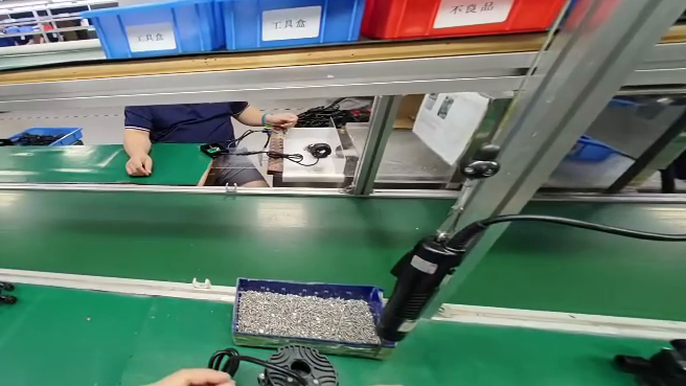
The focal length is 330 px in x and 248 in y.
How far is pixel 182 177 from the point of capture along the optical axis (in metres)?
0.977

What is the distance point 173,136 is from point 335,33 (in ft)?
3.852

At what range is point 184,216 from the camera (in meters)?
0.825

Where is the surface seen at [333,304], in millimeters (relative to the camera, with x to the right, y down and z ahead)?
(-19, 253, 599)

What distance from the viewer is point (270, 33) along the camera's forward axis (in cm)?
30.6

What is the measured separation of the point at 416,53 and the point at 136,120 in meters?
1.154

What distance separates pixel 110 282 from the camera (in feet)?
1.729

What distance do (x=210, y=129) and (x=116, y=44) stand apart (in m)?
1.078

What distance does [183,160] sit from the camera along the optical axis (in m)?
1.111

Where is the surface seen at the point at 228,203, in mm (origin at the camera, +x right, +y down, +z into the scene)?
(-303, 40, 874)

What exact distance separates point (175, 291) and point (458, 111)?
2.983ft

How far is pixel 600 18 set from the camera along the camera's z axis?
12.72 inches

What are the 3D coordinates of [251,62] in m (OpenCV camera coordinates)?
(-0.085, -0.170, 0.315)

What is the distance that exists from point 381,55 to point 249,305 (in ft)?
1.657

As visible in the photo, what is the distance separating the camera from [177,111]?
47.47 inches

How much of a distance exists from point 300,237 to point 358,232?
0.142 meters

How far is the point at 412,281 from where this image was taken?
39.7 cm

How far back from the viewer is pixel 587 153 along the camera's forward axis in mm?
1378
